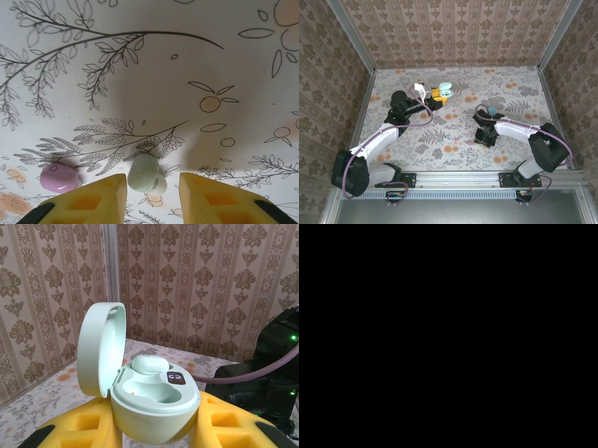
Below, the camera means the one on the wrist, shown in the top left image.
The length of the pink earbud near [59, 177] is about 23 mm.
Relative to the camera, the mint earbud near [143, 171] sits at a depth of 90 mm.
